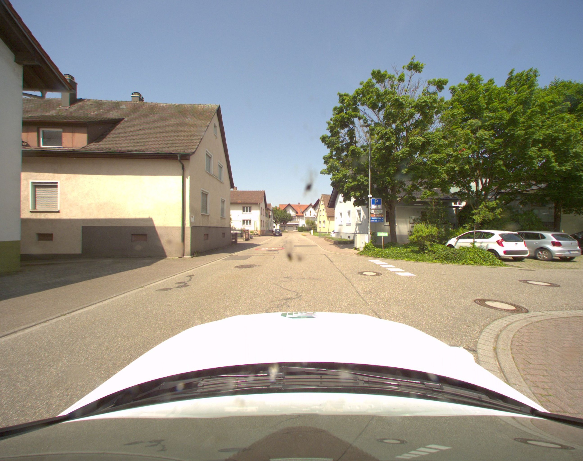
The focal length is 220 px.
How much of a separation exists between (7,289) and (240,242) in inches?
751

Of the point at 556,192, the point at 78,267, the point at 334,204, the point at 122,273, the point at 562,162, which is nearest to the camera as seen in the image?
the point at 122,273

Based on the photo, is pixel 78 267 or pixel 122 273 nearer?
pixel 122 273

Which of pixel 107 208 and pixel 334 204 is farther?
pixel 334 204

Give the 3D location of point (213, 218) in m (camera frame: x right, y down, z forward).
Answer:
(-5.78, -0.76, 15.41)

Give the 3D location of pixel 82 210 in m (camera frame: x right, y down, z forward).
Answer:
(-11.07, -0.94, 11.35)

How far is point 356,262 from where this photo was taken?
31.9 feet

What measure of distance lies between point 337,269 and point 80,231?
13256 mm

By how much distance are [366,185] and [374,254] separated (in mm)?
4963

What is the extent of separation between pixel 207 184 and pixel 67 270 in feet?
26.7

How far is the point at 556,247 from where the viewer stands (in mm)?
10418

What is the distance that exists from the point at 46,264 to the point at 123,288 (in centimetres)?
698

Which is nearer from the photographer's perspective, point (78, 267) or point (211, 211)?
point (78, 267)

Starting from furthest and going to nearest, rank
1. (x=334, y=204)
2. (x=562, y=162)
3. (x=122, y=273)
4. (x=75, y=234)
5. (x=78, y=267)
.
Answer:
(x=334, y=204), (x=562, y=162), (x=75, y=234), (x=78, y=267), (x=122, y=273)

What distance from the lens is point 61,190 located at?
11261mm

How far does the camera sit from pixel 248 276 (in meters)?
7.22

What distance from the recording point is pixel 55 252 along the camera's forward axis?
11.3 m

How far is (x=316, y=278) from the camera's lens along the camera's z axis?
6.77 meters

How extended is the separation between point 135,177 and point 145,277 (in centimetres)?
705

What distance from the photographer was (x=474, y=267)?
8.62 m

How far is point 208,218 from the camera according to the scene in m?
14.4

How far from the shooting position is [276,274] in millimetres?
7408

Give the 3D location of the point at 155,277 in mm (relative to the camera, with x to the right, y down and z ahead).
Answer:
(-4575, 1569, 7150)
